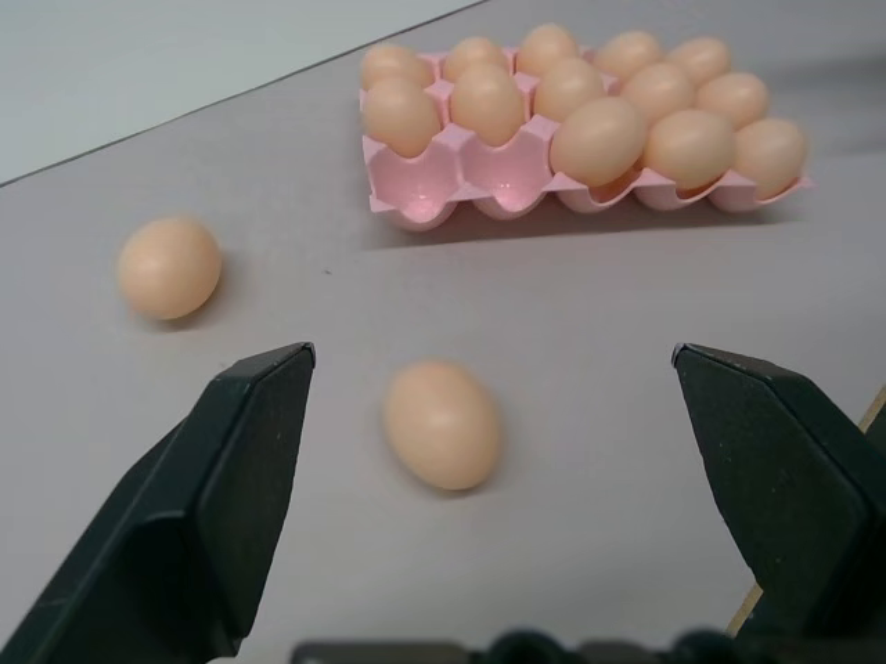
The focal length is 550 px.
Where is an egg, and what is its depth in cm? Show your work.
Position in the image: (440, 415)
Edge pixels: (443, 361), (443, 489)
Size in pixels = 489 − 361 = 128 px
Real size ≈ 4.3 cm
Depth = focal length × real size ÷ size in pixels = 550 × 4.3 ÷ 128 = 18.5 cm
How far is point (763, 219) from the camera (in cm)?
29.6
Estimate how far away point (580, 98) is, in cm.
27.9
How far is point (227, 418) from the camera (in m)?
0.068
